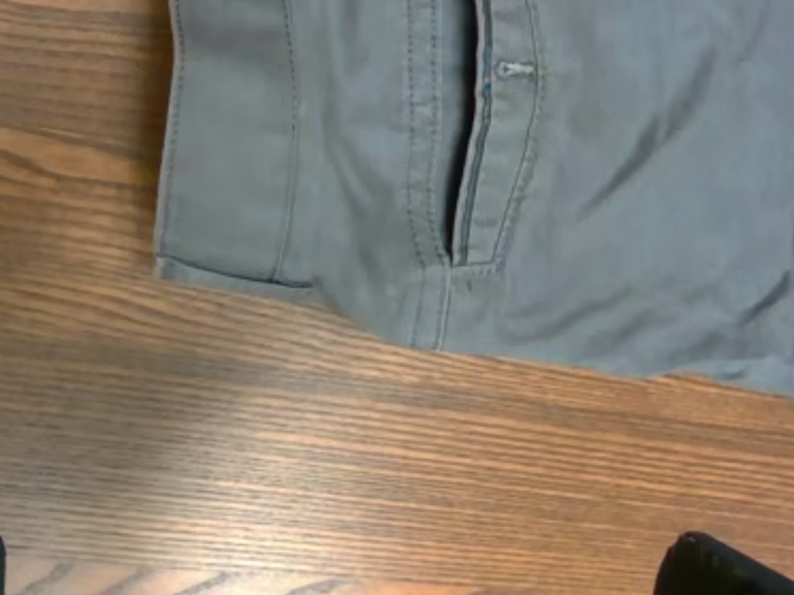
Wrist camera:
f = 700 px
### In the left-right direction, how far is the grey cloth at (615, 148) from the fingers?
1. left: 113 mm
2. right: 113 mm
2

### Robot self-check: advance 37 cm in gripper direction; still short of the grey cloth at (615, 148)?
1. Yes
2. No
2

